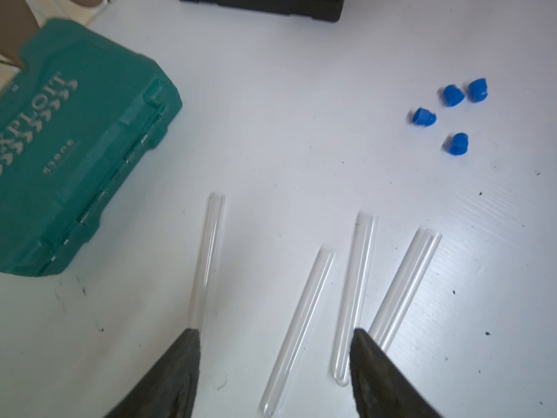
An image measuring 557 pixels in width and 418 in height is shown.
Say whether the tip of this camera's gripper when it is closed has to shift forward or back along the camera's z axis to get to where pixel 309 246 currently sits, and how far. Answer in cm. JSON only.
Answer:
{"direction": "forward", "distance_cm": 14.6}

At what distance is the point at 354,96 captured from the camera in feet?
0.94

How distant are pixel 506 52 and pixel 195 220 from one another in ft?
1.38

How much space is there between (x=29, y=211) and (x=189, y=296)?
0.16 meters

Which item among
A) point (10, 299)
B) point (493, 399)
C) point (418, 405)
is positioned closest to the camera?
point (418, 405)

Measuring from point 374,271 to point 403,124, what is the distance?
0.534 feet

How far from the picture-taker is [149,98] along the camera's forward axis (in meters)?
0.24

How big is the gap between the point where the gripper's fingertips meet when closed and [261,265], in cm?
14.4

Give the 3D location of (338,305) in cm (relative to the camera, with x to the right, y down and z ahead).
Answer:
(5.8, 8.6, 22.5)

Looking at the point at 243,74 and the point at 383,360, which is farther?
the point at 243,74

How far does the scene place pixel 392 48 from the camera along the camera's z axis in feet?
0.99

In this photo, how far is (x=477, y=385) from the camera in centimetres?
20.4

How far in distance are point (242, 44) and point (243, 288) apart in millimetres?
298

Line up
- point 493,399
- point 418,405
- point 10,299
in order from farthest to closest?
point 10,299 → point 493,399 → point 418,405

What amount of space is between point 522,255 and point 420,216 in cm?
9.7

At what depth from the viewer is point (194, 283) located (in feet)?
0.78

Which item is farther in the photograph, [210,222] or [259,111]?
[259,111]

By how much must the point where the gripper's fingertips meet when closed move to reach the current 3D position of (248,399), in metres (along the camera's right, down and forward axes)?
(-0.026, 0.109, 0.113)

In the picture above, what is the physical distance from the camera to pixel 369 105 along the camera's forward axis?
0.926 ft

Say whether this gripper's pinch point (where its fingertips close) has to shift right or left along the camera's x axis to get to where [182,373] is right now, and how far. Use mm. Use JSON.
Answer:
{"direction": "left", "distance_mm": 32}

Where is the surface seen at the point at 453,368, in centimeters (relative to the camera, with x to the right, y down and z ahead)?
(15.4, 13.2, 20.8)

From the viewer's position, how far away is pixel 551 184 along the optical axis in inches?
9.71

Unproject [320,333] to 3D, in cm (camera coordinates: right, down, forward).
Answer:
(3.9, 10.9, 22.0)

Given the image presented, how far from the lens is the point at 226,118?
0.29m

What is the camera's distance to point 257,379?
21.2 centimetres
